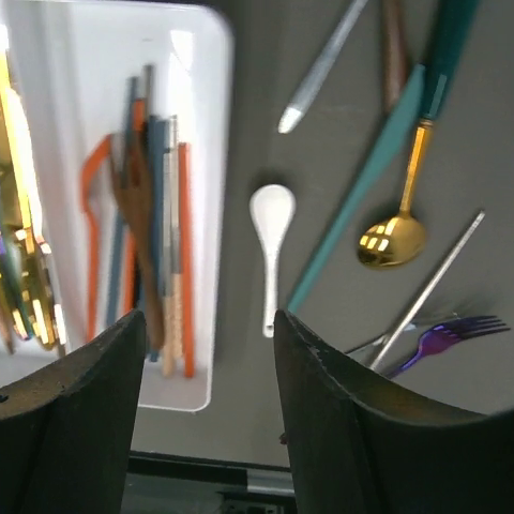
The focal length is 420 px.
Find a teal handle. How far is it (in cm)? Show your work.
Location: (364, 182)
Edges: (301, 304), (423, 79)
Span in the image = sqrt((423 - 301)^2 + (304 - 79)^2) = 256 px
Actual span: about 15.8 cm
Distance from the camera = focal length * actual span / span in the image = 420 * 15.8 / 256 = 25.9 cm
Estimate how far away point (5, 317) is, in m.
0.318
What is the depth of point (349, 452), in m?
0.067
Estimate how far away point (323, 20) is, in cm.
20.6
